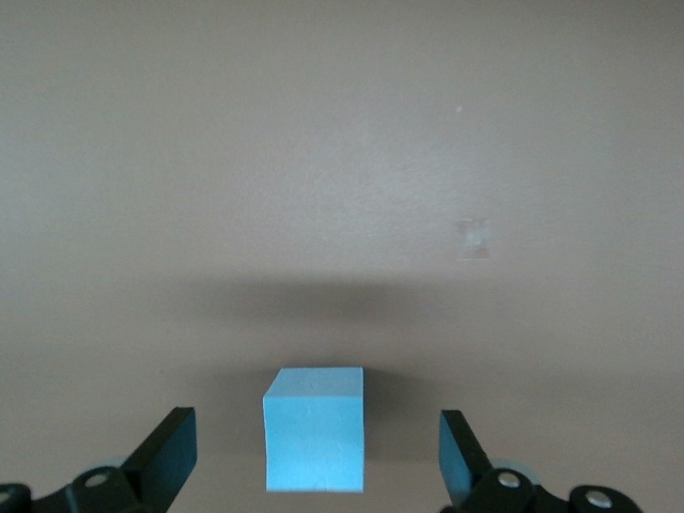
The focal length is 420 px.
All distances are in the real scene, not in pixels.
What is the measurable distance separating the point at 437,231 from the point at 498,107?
0.317ft

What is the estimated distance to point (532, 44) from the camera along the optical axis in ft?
0.938

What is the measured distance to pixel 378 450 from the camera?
0.319 metres

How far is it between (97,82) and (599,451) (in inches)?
18.24

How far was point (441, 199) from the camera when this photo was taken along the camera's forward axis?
29.8cm

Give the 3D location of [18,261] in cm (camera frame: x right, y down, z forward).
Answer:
(-24.9, 0.0, 31.3)

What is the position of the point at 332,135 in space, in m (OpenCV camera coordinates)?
(-0.009, -0.090, 0.296)

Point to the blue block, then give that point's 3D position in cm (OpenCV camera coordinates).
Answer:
[314,430], at (-1.9, 10.7, 26.1)

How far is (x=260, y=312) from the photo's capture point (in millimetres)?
311

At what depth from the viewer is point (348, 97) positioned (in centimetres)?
29.3

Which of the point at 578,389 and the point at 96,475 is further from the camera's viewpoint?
the point at 578,389

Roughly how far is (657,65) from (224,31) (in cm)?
30.3

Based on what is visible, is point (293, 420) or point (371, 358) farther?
point (371, 358)

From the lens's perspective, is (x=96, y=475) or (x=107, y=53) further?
(x=107, y=53)

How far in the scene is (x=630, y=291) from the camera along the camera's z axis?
11.80 inches

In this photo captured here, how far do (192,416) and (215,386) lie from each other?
0.180 m

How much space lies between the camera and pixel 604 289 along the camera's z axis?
30.0cm

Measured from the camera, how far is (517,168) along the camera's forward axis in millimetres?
294
